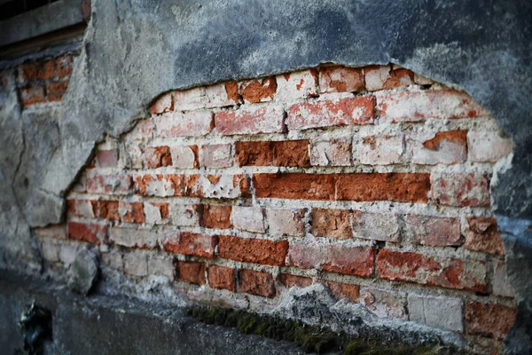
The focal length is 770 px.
Please tell me how long the weathered brick near (426, 106) is.
0.23 meters

